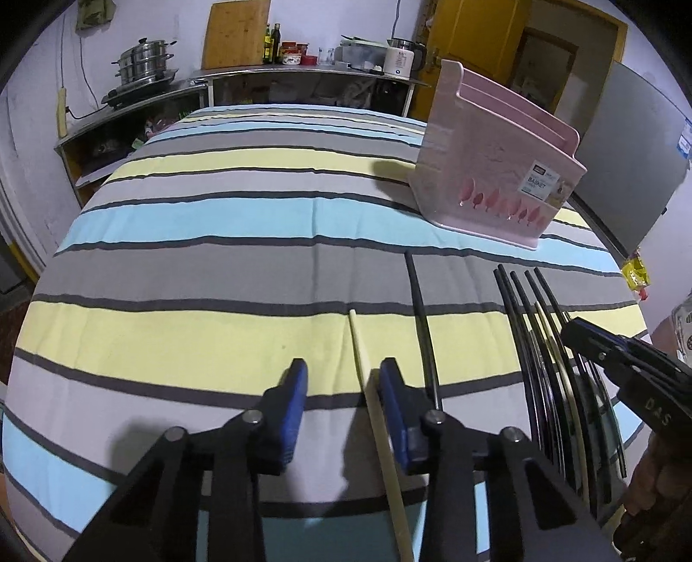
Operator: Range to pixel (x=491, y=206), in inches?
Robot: 7.8 inches
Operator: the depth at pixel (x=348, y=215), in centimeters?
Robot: 19.5 centimeters
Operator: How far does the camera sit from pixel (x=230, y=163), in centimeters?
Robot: 22.2 centimeters
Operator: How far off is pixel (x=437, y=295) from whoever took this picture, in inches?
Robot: 6.4 inches
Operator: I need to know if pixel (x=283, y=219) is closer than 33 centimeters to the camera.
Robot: yes
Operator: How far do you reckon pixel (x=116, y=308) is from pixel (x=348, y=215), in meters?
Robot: 0.177 meters
